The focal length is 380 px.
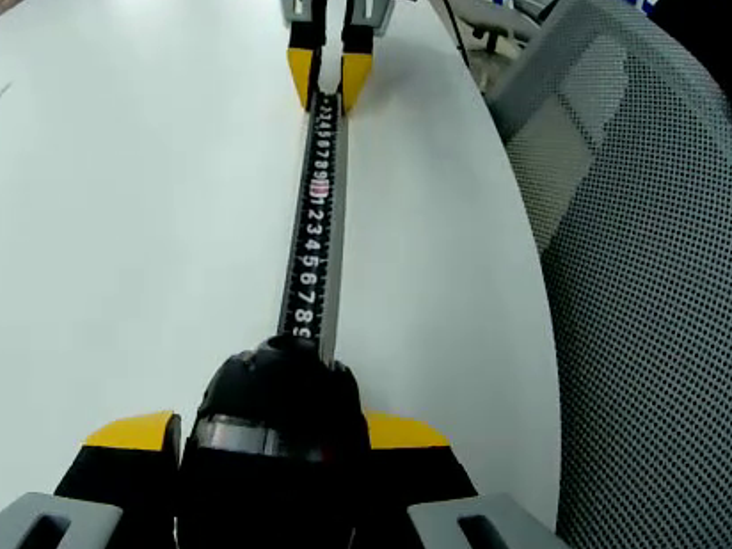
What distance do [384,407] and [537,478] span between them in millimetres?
99

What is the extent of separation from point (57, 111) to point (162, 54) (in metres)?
0.14

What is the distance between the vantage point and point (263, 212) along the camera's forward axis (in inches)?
8.74

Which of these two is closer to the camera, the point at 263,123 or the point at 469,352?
the point at 469,352

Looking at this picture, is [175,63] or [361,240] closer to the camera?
[361,240]

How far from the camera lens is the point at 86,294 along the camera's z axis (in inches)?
6.85

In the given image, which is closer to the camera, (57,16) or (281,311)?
(281,311)

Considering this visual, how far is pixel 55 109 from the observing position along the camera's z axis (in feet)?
0.85

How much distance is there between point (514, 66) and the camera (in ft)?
0.93

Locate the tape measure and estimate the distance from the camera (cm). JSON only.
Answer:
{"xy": [274, 478], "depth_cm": 7.9}

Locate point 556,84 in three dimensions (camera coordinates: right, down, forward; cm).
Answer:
(17.3, -15.2, 26.3)

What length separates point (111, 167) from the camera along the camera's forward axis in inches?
8.85

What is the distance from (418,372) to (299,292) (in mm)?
74

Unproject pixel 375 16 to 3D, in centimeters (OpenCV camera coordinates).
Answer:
(1.7, -18.6, 23.1)

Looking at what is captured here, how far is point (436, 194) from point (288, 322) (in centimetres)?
13.4

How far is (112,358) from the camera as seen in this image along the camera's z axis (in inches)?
6.33

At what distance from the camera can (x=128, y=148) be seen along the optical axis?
9.35 inches

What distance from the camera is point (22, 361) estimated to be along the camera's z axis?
0.471 ft
